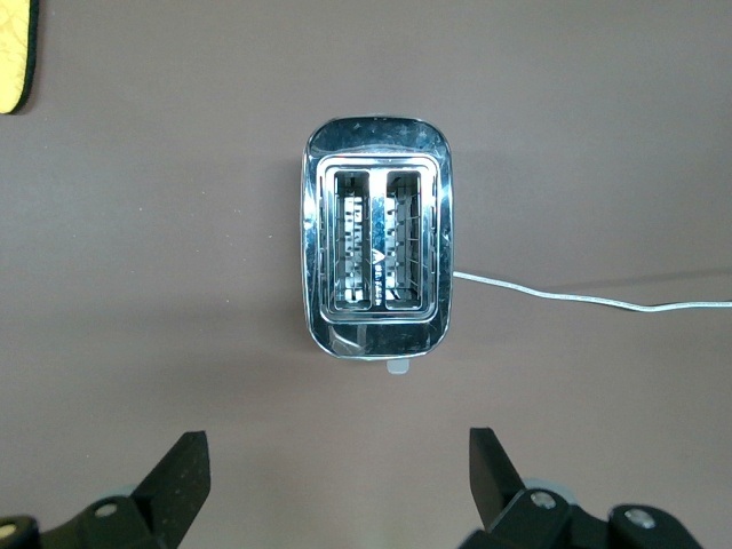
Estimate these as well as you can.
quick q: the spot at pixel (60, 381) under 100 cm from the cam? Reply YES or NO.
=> YES.
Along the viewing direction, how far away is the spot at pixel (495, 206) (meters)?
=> I'd say 0.628 m.
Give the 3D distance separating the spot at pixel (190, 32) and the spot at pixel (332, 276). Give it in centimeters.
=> Around 40.7 cm.
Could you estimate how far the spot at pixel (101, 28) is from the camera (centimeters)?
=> Maybe 58.3 cm.
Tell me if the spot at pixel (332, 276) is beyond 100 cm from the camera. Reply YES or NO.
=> NO.
